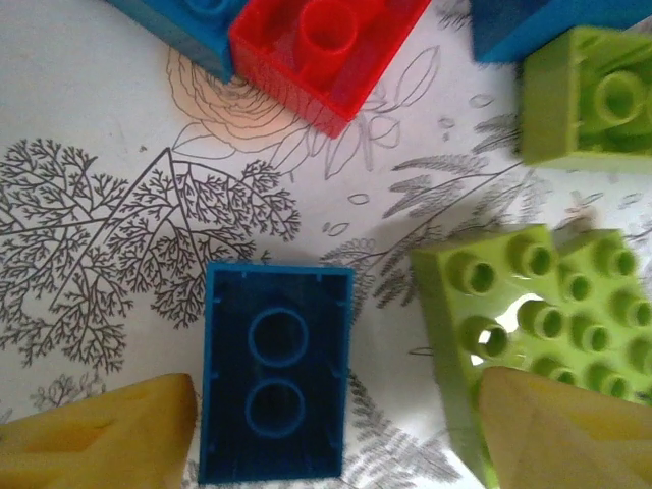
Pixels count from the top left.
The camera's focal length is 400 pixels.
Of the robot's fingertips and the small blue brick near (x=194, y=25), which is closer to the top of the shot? the small blue brick near (x=194, y=25)
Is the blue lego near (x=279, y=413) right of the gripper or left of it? left
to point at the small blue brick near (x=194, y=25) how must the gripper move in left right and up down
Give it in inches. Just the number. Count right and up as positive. [-1.2, 3.0]
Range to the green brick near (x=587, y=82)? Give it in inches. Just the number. 4.0
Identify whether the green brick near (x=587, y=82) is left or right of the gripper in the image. right
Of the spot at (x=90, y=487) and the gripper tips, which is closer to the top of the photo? the gripper tips
